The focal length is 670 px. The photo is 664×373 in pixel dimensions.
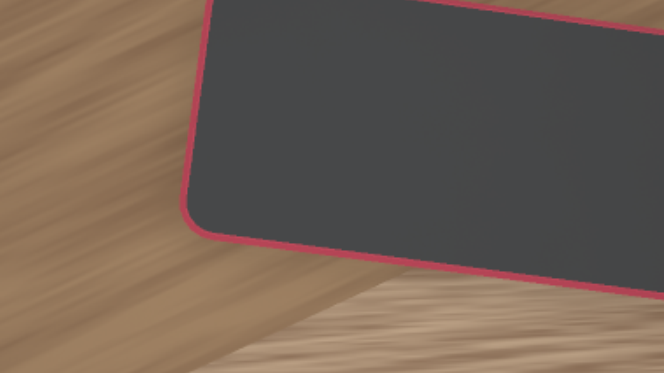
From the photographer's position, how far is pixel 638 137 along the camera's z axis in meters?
0.175

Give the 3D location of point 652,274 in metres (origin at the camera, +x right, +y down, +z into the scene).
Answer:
(0.082, 0.022, 0.175)

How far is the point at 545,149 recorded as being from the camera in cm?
17.3

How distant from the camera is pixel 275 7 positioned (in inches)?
6.65

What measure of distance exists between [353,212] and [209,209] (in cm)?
3.6

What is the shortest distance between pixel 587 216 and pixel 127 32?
12.8 centimetres

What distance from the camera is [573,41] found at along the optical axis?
0.572ft

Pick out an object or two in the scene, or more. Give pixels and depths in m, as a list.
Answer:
- phone (466, 137): 0.172 m

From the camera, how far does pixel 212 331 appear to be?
175 mm

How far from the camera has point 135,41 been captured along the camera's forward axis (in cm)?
17.5

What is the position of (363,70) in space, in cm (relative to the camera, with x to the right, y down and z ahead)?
(0.8, -2.9, 17.0)

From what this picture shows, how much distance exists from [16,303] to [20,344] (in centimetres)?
1.1

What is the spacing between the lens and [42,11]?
173mm

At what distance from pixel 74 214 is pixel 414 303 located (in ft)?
0.305

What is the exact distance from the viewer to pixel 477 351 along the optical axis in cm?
18.1
